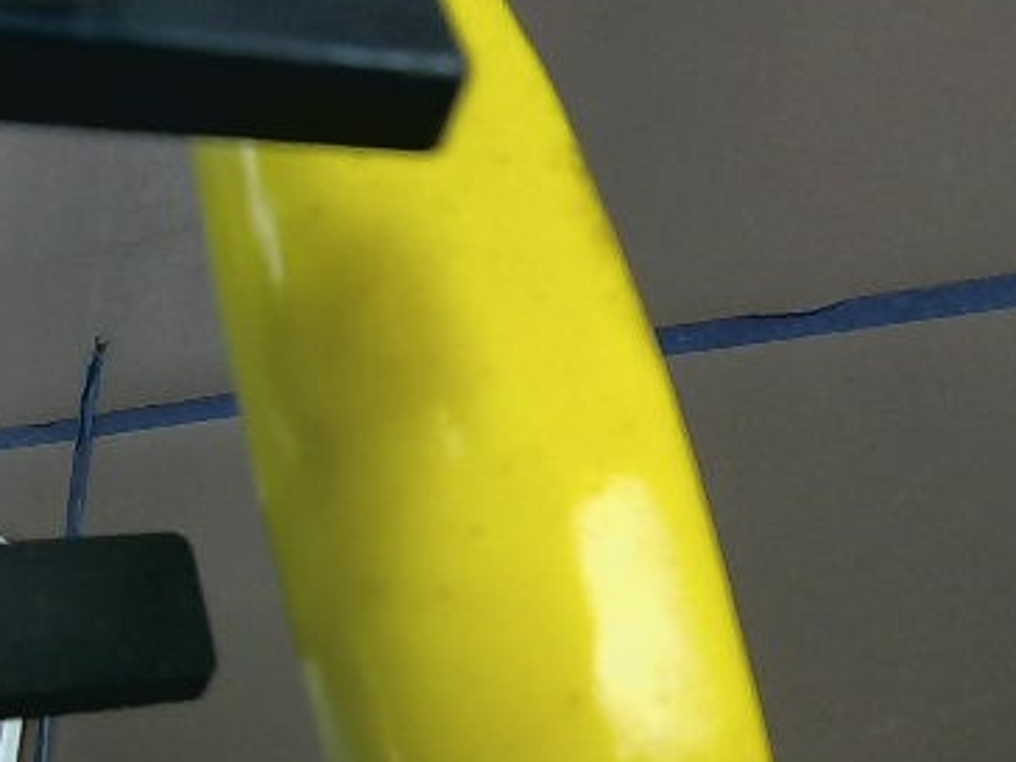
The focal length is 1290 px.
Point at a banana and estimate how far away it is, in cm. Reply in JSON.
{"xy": [481, 495], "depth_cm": 11.2}
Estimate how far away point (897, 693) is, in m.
0.35
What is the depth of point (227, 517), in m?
0.50
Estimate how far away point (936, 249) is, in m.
0.37
